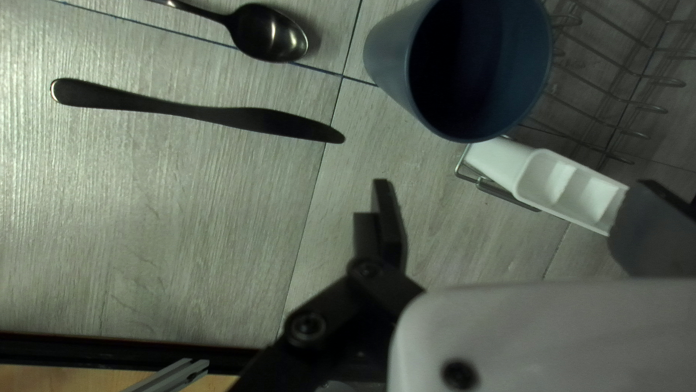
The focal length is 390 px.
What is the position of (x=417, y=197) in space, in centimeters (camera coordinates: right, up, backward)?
(7.8, -0.5, -40.7)

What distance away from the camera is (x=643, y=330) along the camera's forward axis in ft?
0.235

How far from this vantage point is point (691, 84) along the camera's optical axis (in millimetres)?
418

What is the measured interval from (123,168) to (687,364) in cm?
37.5

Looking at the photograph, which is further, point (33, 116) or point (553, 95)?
point (553, 95)

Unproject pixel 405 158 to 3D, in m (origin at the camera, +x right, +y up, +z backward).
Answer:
(0.062, 0.035, -0.388)

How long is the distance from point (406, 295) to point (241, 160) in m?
0.289

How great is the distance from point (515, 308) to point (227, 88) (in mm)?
310

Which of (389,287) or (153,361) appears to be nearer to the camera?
(389,287)

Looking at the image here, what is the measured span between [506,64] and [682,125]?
12.98 inches

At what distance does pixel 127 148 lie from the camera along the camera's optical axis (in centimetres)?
33.6

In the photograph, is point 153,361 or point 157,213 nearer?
point 157,213

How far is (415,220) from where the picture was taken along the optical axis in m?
0.416

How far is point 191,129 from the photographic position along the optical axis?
1.115 feet

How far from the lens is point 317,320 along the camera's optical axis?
97 mm

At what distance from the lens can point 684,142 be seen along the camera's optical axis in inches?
17.51

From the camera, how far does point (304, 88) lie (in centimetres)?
34.5
